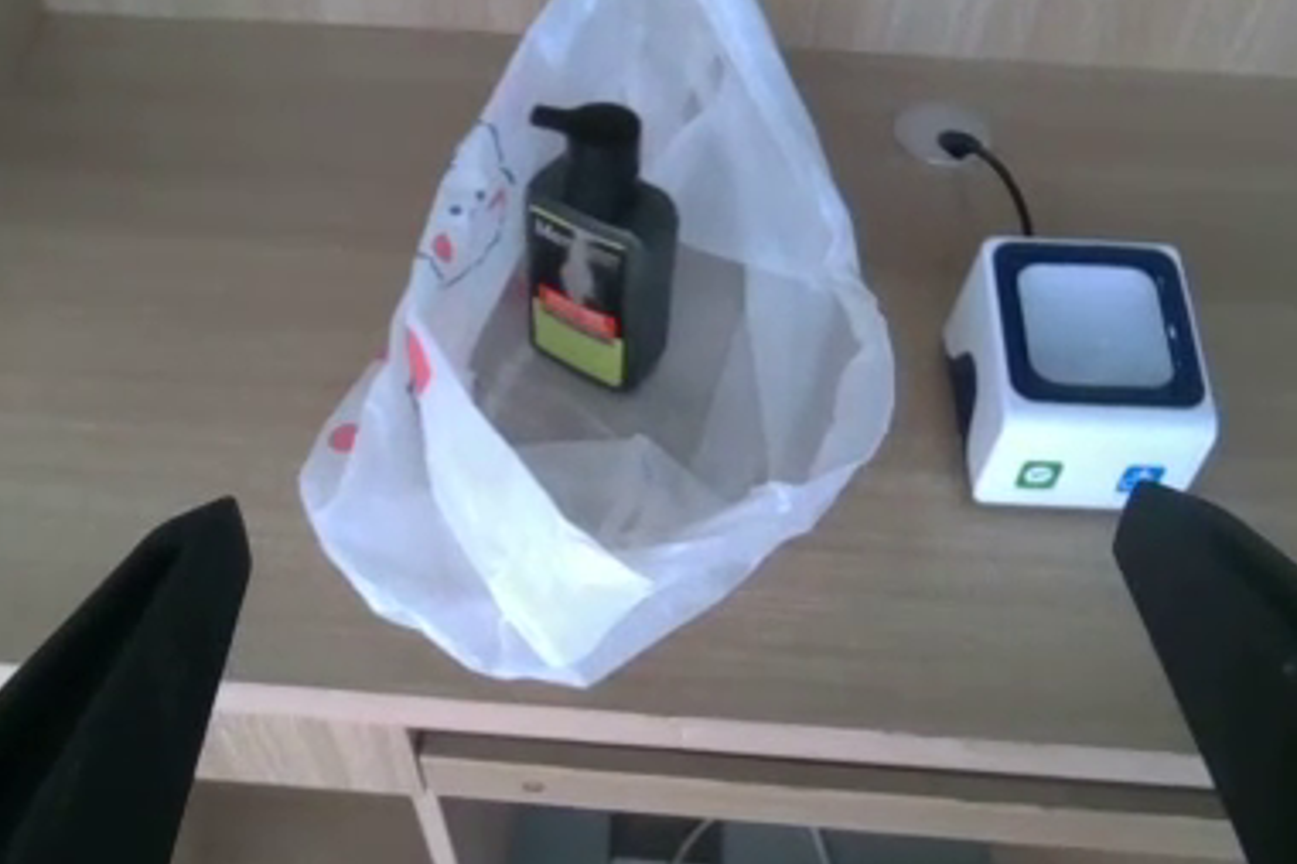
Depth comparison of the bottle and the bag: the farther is the bottle.
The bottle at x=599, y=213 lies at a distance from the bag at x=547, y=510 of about 0.15 m.
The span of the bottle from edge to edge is 0.07 m.
